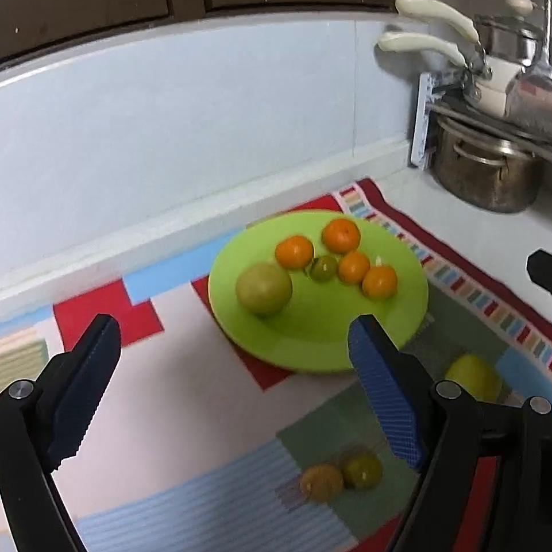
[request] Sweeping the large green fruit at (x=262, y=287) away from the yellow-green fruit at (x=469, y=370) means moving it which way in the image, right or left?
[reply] Left
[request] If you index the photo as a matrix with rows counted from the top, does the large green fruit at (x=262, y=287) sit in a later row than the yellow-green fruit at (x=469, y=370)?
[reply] No
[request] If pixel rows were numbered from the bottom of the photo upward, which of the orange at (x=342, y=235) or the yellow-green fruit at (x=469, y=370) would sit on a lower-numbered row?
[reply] The yellow-green fruit
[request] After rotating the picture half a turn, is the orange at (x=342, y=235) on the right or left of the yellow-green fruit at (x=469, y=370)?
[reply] Right
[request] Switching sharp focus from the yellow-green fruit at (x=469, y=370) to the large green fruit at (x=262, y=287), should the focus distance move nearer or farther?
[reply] Farther
